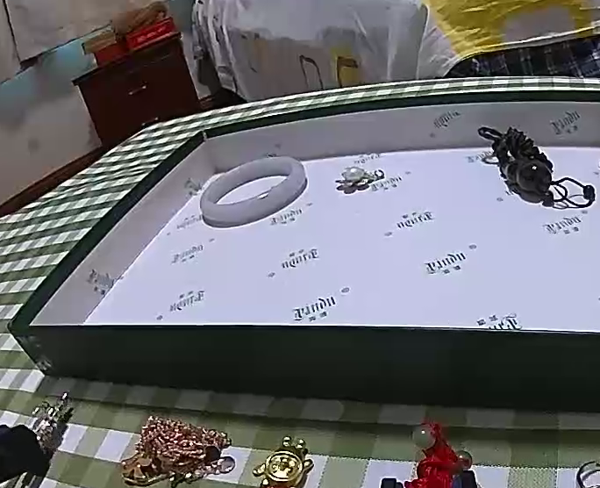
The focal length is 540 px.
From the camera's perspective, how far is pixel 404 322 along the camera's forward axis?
0.206 metres

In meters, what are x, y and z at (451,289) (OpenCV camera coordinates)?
(0.062, 0.018, 0.214)

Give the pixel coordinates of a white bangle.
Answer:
(253, 190)

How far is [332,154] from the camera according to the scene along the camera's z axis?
36.6 centimetres

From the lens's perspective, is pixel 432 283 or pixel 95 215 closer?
pixel 432 283

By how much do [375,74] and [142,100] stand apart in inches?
68.28

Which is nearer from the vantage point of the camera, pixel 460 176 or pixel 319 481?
pixel 319 481

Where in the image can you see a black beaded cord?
[532, 168]

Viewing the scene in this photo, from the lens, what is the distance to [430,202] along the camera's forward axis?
0.277m

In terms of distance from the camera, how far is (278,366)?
0.182m

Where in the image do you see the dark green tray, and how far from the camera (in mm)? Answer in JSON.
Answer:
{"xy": [422, 370], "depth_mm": 158}

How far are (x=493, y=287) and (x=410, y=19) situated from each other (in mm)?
438

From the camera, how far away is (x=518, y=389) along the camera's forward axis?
14.9cm

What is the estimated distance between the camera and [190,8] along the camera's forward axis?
7.622 ft

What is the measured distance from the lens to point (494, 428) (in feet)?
0.502

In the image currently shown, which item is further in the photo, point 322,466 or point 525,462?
point 322,466

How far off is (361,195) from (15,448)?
8.63 inches

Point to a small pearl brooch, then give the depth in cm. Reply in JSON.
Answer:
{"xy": [358, 179], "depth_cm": 32.1}

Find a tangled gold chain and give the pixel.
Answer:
[176, 454]

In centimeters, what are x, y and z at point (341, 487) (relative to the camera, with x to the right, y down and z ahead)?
(1.1, 7.4, 15.3)

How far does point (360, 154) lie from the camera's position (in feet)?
1.170

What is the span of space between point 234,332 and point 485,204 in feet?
0.498
